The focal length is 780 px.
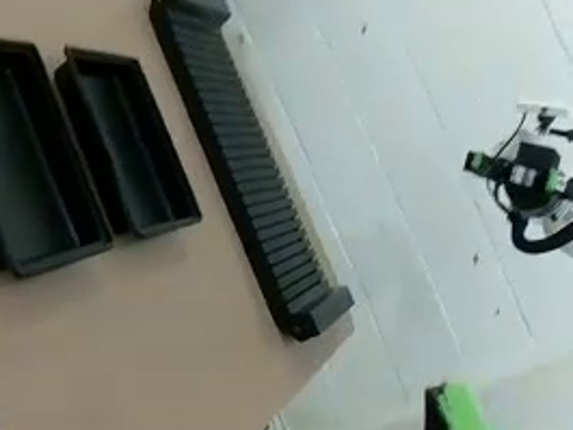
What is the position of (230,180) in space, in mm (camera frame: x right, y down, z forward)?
(-67, -41, 938)

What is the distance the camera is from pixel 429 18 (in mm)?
2033

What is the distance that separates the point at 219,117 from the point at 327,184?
1.22m

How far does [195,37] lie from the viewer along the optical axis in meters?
1.00

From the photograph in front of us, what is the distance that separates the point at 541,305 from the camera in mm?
1979

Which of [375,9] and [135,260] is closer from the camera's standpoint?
[135,260]

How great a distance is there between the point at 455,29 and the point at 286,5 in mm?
485

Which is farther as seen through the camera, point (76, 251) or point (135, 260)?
point (135, 260)

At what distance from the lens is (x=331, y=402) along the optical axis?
2223 millimetres

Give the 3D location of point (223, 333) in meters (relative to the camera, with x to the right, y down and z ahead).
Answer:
(-0.064, 0.124, 0.806)

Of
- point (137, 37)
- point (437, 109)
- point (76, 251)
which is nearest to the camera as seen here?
point (76, 251)

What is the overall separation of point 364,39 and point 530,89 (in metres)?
0.47

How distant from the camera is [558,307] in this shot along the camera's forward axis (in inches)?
77.32

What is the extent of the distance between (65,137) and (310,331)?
16.40 inches

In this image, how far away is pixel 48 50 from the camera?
0.70m

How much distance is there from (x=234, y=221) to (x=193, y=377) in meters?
0.27

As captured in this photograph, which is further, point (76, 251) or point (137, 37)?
point (137, 37)

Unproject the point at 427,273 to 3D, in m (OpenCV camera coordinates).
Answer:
(0.380, 0.159, 2.085)

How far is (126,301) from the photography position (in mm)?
668

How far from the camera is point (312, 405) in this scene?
88.57 inches

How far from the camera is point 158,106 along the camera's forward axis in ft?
2.65

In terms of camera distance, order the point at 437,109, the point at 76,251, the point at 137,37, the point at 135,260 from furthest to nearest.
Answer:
1. the point at 437,109
2. the point at 137,37
3. the point at 135,260
4. the point at 76,251

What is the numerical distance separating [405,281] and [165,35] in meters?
1.32
